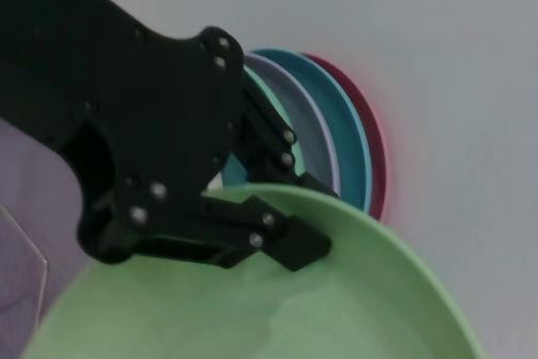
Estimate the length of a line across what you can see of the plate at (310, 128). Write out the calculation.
Physical span ≈ 10.7 cm
Edge pixels: (266, 58), (340, 187)
Apparent span = √((340 − 266)² + (187 − 58)²) = 149 px
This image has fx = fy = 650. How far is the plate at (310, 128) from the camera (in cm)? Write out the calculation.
Distance from the camera = focal length × physical span / apparent span = 650 × 10.7 / 149 = 46.7 cm
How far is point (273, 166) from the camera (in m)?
0.26
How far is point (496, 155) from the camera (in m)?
0.45
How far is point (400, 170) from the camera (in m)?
0.48
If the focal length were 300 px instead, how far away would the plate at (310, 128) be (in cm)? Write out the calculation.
Distance from the camera = focal length × physical span / apparent span = 300 × 10.7 / 149 = 21.5 cm
